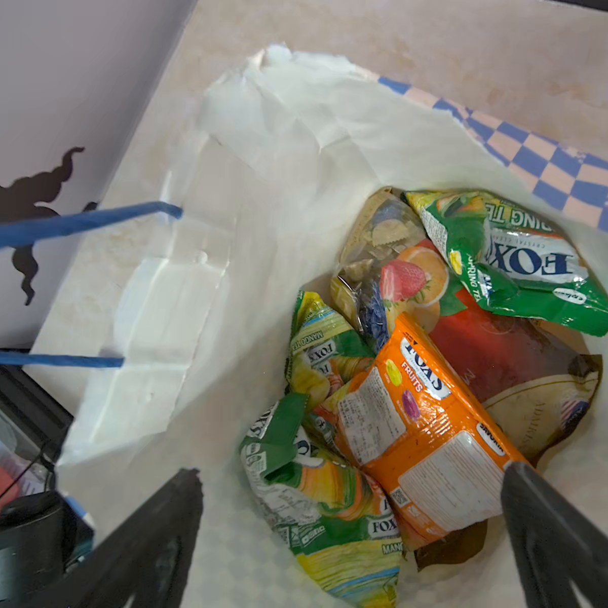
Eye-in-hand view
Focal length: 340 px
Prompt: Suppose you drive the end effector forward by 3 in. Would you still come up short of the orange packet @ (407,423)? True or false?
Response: true

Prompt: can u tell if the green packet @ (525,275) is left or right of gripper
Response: right

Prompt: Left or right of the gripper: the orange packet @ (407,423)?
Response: right

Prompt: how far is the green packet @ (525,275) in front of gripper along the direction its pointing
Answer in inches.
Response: about 6.0 in

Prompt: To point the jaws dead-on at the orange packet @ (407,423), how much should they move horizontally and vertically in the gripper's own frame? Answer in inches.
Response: 1.4 in to the right / 3.5 in down

